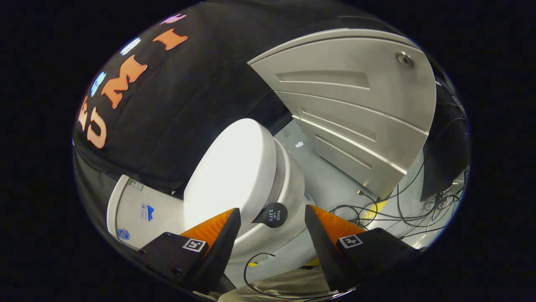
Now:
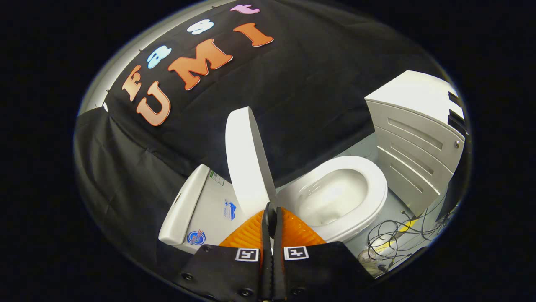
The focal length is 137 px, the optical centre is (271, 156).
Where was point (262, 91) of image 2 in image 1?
[173, 89]
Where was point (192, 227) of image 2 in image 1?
[118, 226]
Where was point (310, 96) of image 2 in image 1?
[223, 81]
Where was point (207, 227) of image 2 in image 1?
[129, 227]
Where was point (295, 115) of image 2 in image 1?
[211, 104]
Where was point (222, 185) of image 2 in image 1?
[140, 190]
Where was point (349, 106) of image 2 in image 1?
hidden
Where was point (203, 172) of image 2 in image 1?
[122, 182]
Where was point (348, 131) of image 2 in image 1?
[278, 110]
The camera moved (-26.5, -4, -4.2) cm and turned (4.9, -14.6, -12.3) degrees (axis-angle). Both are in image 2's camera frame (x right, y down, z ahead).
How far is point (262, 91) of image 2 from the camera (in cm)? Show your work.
Same point in image 1: (173, 89)
Lens distortion: too large to triangulate
Depth by eye ≈ 78.3 cm
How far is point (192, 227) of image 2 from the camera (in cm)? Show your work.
Same point in image 1: (118, 226)
Lens distortion: too large to triangulate
Depth by eye ≈ 24.1 cm
